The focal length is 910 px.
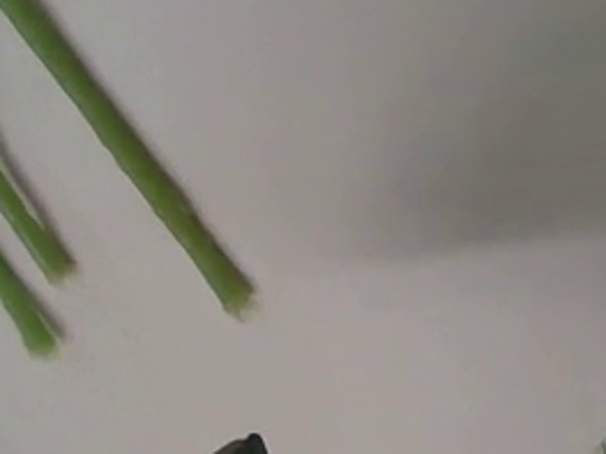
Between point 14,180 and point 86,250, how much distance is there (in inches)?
0.89

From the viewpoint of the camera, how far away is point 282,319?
0.20 m

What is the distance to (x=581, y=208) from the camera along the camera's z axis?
145 mm

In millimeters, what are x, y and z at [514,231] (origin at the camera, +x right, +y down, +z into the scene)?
(36, 1, 154)

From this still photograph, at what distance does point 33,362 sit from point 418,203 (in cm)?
13.8

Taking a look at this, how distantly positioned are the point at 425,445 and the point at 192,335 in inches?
2.40

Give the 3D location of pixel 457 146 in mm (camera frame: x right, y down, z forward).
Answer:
(26, -14, 154)

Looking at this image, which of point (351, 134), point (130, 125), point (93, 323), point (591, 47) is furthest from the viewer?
point (93, 323)

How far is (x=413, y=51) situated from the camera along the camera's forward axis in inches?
5.99

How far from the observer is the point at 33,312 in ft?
0.80

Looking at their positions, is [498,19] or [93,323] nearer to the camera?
[498,19]

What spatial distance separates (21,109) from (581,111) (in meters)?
0.13

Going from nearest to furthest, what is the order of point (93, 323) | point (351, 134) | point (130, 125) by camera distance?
point (351, 134), point (130, 125), point (93, 323)

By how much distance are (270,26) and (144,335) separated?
0.09m

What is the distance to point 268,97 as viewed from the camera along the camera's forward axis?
0.568 ft

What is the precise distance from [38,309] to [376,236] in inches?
4.33

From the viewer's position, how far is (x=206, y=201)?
0.636ft

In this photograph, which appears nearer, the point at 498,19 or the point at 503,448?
the point at 498,19

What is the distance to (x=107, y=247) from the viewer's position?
218 mm

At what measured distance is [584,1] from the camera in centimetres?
13.2

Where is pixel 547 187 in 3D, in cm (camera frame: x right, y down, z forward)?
(4.0, -0.7, 14.7)

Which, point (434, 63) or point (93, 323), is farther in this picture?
point (93, 323)

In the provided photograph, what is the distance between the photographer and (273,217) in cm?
18.5
